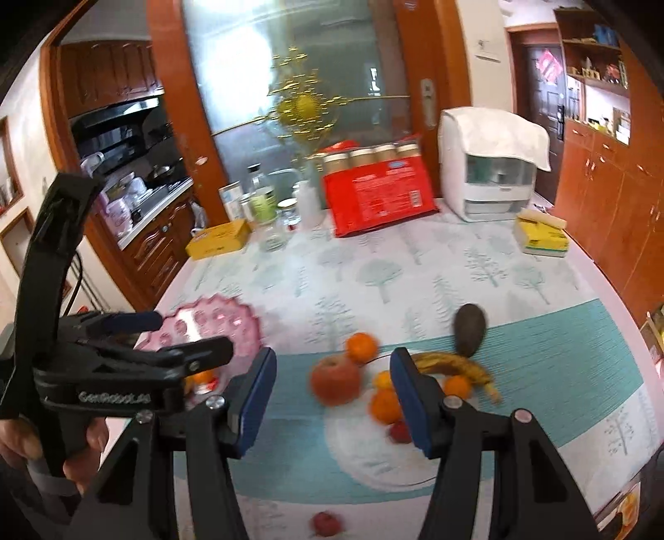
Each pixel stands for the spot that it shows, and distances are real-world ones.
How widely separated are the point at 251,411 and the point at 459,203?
65.5 cm

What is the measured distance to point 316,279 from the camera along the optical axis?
0.52m

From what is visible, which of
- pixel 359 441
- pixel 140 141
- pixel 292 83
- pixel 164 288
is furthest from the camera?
pixel 140 141

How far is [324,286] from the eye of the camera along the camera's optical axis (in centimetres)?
49.9

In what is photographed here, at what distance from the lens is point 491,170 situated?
48.3 cm

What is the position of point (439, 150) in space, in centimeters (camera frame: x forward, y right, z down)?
(58.9, 29.7, -37.5)

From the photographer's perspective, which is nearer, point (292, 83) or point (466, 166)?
point (466, 166)

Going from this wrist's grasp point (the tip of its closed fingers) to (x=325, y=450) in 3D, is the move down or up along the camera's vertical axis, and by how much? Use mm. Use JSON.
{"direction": "down", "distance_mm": 170}

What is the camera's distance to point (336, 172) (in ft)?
1.79

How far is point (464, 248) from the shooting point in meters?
0.51

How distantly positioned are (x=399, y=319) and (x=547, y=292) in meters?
0.32

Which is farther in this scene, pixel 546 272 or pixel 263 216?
pixel 263 216

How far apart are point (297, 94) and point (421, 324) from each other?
0.67 m

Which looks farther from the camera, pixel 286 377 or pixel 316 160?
pixel 316 160

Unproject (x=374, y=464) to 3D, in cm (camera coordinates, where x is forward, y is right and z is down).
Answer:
(24.7, 5.0, 21.4)

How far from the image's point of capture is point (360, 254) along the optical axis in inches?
21.98

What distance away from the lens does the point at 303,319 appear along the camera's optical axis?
17.46 inches

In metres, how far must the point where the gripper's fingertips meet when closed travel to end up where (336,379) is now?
0.18

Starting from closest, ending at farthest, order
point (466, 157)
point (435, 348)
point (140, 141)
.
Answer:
point (435, 348) → point (466, 157) → point (140, 141)

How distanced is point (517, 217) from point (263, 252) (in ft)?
2.14

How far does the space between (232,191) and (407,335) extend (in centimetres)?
66.0

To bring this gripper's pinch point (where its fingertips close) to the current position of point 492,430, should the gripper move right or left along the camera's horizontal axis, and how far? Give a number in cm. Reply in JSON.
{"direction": "right", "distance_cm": 5.3}

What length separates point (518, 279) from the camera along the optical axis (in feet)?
1.36

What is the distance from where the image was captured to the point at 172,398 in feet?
0.30

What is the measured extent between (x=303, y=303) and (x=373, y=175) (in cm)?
34.0

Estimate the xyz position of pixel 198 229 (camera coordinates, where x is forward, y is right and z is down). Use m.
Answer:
(1.644, -0.983, -0.409)

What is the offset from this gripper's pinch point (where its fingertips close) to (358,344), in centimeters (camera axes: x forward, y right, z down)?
(21.8, 3.4, 4.6)
